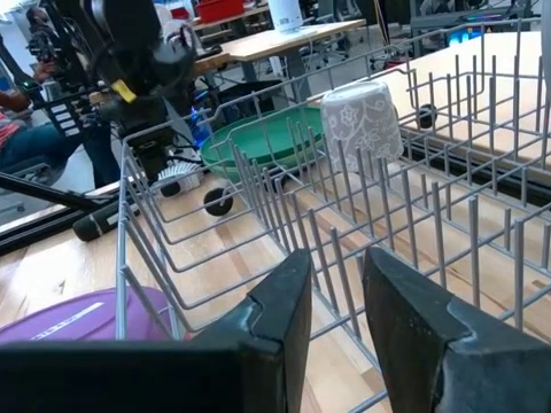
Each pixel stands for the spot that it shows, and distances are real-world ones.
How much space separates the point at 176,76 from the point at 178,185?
8.96 inches

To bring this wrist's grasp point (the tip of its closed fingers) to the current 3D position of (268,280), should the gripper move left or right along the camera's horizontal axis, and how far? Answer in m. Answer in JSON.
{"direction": "left", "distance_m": 0.021}

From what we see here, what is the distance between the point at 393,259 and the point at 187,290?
373 millimetres

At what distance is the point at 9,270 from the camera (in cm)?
65.9

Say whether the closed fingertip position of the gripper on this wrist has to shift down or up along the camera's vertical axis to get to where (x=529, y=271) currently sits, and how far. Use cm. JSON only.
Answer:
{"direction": "down", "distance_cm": 4.0}

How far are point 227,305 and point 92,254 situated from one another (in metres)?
0.343

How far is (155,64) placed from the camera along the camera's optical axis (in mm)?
523

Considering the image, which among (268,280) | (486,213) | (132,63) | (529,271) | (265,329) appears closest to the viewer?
(265,329)

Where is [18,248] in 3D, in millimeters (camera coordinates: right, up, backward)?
(-473, -77, -726)

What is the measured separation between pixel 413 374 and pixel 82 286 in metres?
0.575

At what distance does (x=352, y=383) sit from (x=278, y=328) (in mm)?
251

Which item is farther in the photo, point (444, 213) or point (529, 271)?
point (444, 213)

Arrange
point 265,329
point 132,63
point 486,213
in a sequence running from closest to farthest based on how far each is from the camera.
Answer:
point 265,329 → point 486,213 → point 132,63

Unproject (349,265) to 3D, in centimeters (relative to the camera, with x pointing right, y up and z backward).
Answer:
(7.9, -6.3, -39.0)

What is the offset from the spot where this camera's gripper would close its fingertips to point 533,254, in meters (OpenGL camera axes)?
(0.221, -0.027, -0.218)

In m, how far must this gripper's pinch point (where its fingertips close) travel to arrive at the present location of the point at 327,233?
0.350

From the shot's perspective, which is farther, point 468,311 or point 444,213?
point 444,213

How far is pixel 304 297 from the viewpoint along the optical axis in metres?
0.084

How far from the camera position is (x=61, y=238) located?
2.348 feet

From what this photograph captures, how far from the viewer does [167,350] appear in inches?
1.34

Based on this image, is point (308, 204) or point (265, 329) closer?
point (265, 329)

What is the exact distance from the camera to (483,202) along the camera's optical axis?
1.376 feet

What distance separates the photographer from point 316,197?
53.8cm

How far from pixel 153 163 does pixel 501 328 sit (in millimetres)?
727

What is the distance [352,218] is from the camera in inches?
17.78

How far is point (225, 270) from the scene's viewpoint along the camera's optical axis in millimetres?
450

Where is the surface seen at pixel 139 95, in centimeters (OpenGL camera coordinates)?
(-19.2, 15.8, -54.1)
